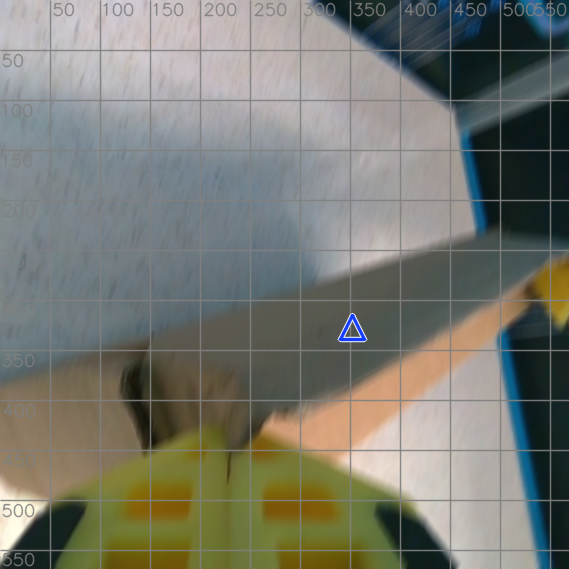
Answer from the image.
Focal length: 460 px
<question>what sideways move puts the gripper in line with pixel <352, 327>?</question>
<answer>3.5 cm right, more or less.</answer>
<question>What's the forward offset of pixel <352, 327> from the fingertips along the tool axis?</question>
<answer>Still 4.4 cm.</answer>
